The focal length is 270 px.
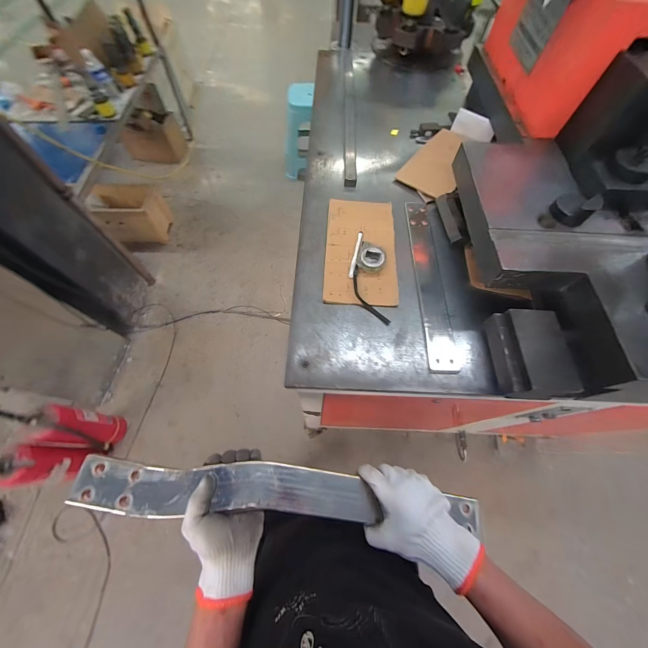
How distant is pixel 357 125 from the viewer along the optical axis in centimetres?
92.2

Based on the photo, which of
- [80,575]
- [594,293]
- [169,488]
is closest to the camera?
[169,488]

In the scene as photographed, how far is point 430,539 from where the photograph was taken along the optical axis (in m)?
0.329

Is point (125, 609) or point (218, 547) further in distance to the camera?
point (125, 609)

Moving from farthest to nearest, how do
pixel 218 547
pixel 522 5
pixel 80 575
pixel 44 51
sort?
1. pixel 44 51
2. pixel 80 575
3. pixel 522 5
4. pixel 218 547

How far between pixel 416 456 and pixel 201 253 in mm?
1700

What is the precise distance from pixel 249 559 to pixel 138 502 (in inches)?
6.42

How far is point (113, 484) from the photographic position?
364 mm

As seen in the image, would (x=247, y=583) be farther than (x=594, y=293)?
No

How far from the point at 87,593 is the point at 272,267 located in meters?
1.649

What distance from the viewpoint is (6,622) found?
1.002 metres

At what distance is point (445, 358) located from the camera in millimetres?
555

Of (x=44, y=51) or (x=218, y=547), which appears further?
(x=44, y=51)

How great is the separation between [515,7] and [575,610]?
210.8 centimetres

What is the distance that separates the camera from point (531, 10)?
701 millimetres

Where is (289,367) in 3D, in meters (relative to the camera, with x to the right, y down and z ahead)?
(-0.068, 0.085, 0.542)

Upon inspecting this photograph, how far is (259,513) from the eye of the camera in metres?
0.377

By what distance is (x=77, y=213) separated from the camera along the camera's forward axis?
1.148 meters

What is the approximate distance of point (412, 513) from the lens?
0.346 m

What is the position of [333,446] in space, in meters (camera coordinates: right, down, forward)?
(0.046, 0.589, 1.310)

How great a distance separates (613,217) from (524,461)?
1.096 m

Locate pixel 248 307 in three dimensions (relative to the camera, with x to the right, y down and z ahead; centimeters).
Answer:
(-44.9, -9.7, 162.9)

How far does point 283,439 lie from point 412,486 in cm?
101.6
